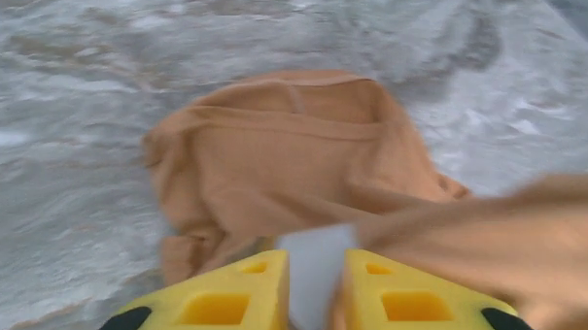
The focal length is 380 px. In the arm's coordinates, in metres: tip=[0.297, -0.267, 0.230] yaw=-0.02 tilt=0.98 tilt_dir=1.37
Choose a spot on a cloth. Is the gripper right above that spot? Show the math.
Cloth: pixel (280, 153)
Spot straight below the gripper: (239, 316)
Error right in the image ~ 0.023 m
Error up in the image ~ 0.128 m
Image right, in the arm's axes = (cos(yaw), sin(yaw)) = (cos(-0.02), sin(-0.02)) = (1.000, -0.020)
Image up, in the arm's axes = (-sin(yaw), cos(yaw)) = (0.020, 1.000)
Move = error right * image right + error up * image up = 0.023 * (1.000, -0.020) + 0.128 * (0.020, 1.000) = (0.026, 0.128) m
Target = tip + move = (0.297, -0.267) + (0.026, 0.128) = (0.323, -0.139) m
Distance to move = sqrt(0.026**2 + 0.128**2) = 0.131 m
Lined up (within 0.02 m)? 0.131 >= 0.02, so no
